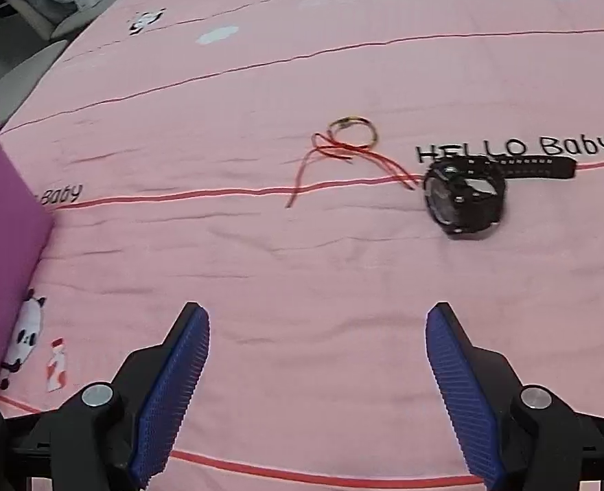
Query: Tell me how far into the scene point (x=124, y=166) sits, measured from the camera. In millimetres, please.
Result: About 478 mm.
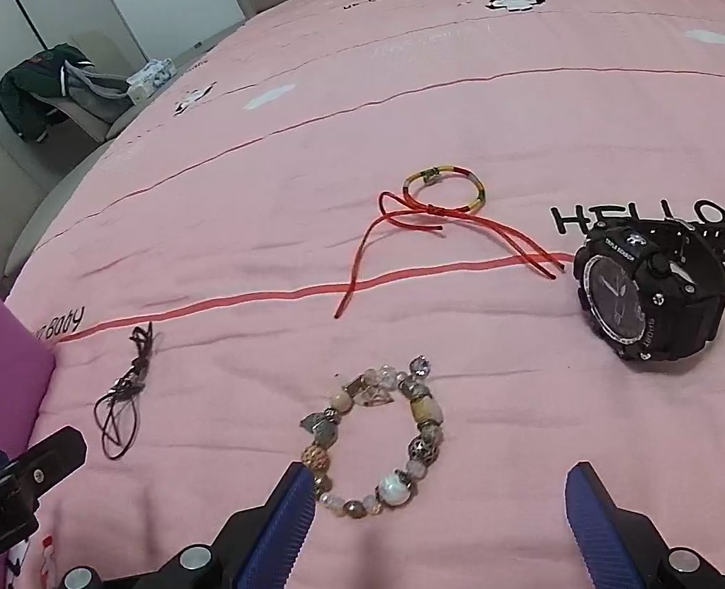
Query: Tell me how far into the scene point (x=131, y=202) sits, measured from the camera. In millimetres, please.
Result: About 494 mm.
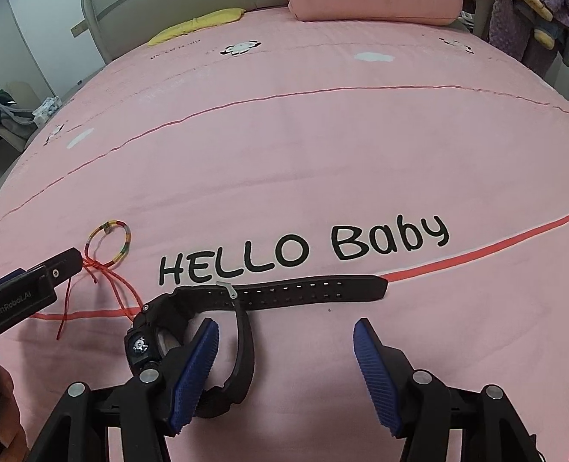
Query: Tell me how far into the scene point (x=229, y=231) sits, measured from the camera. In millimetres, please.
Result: About 177 mm.
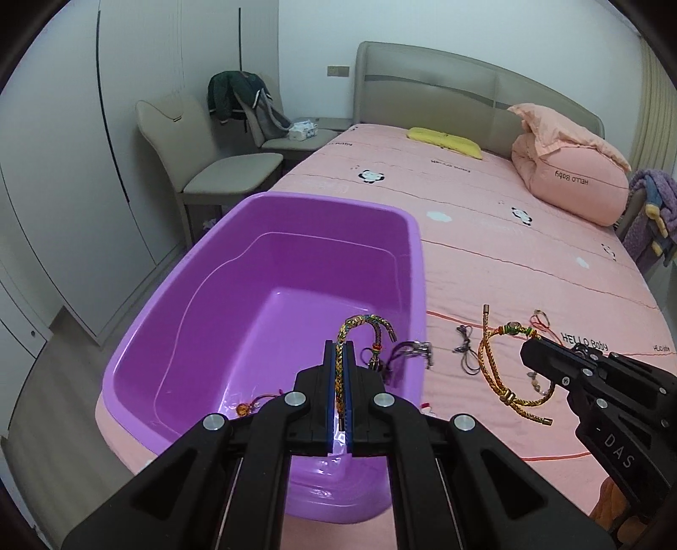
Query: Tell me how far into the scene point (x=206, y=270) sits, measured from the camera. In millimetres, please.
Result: About 284 mm.
